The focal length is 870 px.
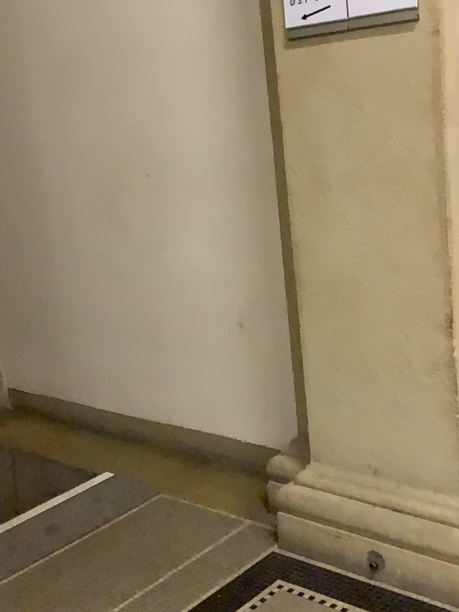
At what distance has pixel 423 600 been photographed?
2441 millimetres

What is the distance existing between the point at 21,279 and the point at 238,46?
1.78 m

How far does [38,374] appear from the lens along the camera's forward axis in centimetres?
431

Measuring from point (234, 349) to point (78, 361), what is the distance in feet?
3.29

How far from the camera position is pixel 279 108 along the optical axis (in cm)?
253

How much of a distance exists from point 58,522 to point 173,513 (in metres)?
0.40

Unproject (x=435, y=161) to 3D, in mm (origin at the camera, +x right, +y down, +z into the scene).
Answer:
(541, -381, 2249)

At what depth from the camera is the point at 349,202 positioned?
2.44 m

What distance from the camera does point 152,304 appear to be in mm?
3620

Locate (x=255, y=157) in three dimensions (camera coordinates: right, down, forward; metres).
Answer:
(0.09, -0.53, 3.10)

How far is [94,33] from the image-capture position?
11.3 ft

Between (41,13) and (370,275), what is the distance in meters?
2.03

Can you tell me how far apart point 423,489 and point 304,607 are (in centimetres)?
48

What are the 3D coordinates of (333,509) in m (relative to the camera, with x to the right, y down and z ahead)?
(0.32, 0.62, 2.67)

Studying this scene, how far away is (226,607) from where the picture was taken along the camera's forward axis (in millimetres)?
2536

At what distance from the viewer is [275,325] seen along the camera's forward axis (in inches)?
125

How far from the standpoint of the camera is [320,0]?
2.34 metres
